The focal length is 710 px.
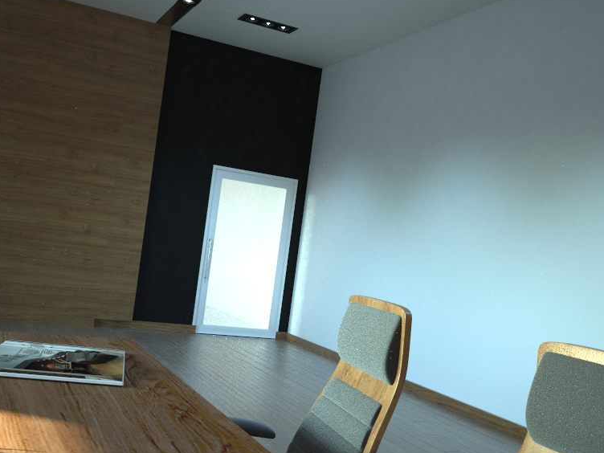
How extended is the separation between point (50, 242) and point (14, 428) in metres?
7.15

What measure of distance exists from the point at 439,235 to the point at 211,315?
359 centimetres

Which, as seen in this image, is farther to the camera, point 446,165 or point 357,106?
point 357,106

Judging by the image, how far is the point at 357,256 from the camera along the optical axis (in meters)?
8.20

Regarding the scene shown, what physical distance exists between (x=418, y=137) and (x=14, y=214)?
179 inches

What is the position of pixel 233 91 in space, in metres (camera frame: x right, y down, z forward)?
(-0.88, -1.74, 9.20)

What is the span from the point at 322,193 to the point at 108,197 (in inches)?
106

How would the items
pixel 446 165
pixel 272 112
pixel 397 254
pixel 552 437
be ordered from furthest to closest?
pixel 272 112
pixel 397 254
pixel 446 165
pixel 552 437

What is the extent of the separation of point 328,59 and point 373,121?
1.42m

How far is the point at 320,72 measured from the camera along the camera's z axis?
31.9 ft

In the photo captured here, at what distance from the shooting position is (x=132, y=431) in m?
1.53

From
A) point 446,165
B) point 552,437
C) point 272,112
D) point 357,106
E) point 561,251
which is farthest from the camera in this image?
point 272,112

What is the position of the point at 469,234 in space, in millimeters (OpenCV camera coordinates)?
(1513, 77, 6426)

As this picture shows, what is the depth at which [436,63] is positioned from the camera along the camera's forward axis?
23.9 ft

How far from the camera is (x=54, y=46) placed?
8176mm

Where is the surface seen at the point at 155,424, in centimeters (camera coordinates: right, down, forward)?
(-33, 45, 161)

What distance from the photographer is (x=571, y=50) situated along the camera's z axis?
5.61 metres

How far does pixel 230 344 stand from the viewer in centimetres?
844

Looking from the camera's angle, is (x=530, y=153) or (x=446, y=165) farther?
(x=446, y=165)

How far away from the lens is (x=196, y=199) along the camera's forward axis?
9.03m

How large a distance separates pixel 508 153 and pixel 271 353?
142 inches

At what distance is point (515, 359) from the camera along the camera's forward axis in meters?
5.69
